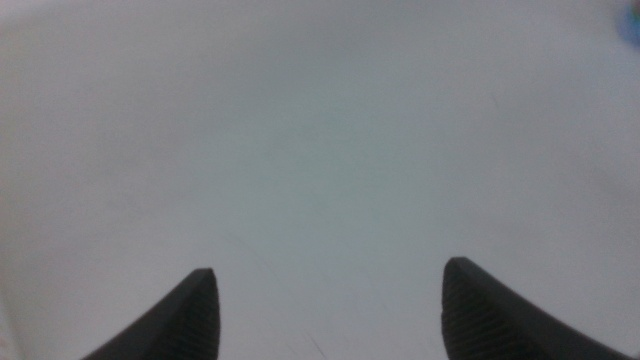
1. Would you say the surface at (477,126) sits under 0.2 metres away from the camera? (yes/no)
no
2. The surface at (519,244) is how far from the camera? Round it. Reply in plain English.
The z-distance from the camera to the surface at (519,244) is 0.39 metres.
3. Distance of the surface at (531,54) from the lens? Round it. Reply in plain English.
The surface at (531,54) appears at a camera distance of 0.48 metres.
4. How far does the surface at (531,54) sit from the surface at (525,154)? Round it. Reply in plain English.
The surface at (525,154) and the surface at (531,54) are 0.12 metres apart.
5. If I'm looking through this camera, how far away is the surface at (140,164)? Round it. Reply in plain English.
The z-distance from the camera to the surface at (140,164) is 0.42 metres.
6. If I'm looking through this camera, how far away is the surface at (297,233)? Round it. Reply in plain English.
In this image, the depth of the surface at (297,233) is roughly 0.39 metres.
